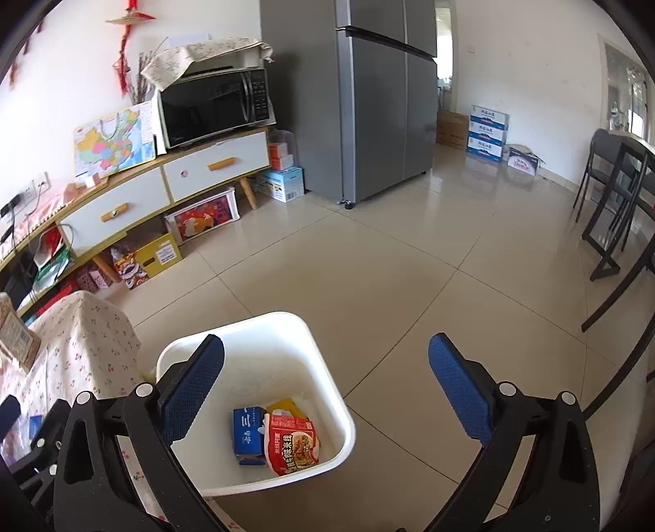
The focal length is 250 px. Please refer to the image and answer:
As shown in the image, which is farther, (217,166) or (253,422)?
(217,166)

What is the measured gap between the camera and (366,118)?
2.918 feet

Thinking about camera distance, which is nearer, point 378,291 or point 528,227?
point 378,291

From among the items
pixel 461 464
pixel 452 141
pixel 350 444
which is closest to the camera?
pixel 350 444

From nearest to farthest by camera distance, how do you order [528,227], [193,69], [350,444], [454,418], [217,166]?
[350,444]
[454,418]
[193,69]
[217,166]
[528,227]

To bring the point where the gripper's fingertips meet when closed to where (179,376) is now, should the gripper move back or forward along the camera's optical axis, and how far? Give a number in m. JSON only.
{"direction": "back", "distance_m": 0.056}

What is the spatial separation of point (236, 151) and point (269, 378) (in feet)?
2.991

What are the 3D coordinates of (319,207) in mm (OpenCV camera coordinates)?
(-36, -280, 1166)

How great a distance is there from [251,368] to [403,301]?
1.552 feet

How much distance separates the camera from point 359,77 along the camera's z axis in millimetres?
759

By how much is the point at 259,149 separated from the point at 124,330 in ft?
2.958

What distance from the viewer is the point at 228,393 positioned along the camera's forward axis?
0.398 metres

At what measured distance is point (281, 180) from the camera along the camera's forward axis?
46.17 inches

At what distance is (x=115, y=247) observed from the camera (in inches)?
29.35

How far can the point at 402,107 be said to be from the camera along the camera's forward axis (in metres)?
1.018

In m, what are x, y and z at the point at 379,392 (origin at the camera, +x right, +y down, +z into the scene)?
(0.114, 0.274, 0.498)

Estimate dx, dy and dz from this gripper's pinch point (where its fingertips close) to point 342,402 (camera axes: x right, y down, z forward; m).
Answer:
(0.015, 0.108, 0.113)

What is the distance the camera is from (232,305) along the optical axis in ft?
2.350

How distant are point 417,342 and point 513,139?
2741 millimetres

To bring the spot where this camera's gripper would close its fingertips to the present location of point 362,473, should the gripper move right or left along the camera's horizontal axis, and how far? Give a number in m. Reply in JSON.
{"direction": "right", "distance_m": 0.065}

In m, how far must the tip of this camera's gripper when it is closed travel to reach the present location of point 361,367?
0.472

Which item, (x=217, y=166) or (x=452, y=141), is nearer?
(x=217, y=166)

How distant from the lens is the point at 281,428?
36.8cm

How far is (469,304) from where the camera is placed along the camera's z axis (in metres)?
0.666

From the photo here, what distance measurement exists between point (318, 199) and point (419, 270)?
0.661 m

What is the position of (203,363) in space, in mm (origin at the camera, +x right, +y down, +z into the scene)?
(-49, 38, 86)

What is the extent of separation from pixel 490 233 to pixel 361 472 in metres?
1.051
